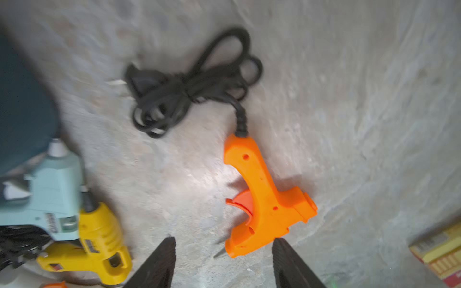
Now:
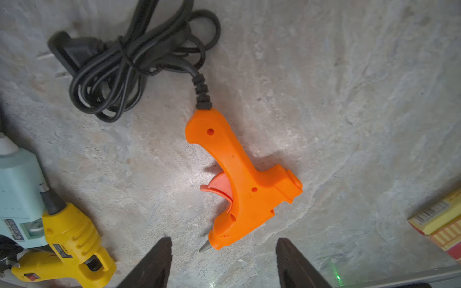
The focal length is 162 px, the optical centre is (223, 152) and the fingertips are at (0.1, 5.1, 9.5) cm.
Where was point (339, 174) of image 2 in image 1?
[349, 200]
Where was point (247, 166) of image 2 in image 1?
[272, 188]
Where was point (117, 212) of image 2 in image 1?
[142, 214]
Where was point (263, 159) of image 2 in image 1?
[283, 181]
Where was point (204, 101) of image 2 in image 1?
[242, 131]
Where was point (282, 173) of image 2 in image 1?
[300, 196]
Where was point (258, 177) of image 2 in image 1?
[279, 197]
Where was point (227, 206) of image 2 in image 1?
[245, 219]
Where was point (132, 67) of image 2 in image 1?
[188, 98]
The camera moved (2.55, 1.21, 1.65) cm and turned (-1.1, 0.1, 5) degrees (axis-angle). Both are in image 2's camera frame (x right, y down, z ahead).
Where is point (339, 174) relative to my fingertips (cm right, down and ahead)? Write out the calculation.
Same point in image 1: (349, 200)
Lens distortion: small, but non-square pixels can throw off triangulation
Estimated depth: about 15.0 cm
Right of the camera = (x - centre x) * depth / focal length = (339 - 223) * 15.0 / 162 = 10.7 cm
Down from the camera = (y - centre y) * depth / focal length = (174 - 152) * 15.0 / 162 = 2.0 cm
Offset = (right, down, depth) - fingertips = (10.7, 2.0, 15.0) - (0.1, 5.1, 9.5) = (10.6, -3.1, 5.5) cm
If I closed now, would that point be between the fingertips? no
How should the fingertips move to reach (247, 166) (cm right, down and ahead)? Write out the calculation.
Same point in image 1: (272, 188)
Lens distortion: small
Without the rotation = (272, 188) rotated by (1.1, -0.1, -5) degrees = (274, 180)
Parallax in x = 274 - 247 = 27 px
Pixels from centre = 274 - 223 = 51 px
Depth = (focal length * move right - pixels from centre * move ahead) / parallax = (162 * 2.55 - 51 * 1.65) / 27 = (413.1 - 84.15) / 27 = 328.95 / 27 = 12.2 cm
Right of the camera = (x - centre x) * depth / focal length = (247 - 223) * 12.2 / 162 = 1.8 cm
Down from the camera = (y - centre y) * depth / focal length = (166 - 152) * 12.2 / 162 = 1.1 cm
Offset = (right, down, depth) - fingertips = (1.8, 1.1, 12.2) - (0.1, 5.1, 9.5) = (1.7, -4.0, 2.7) cm
If I closed now, would that point be between the fingertips? no
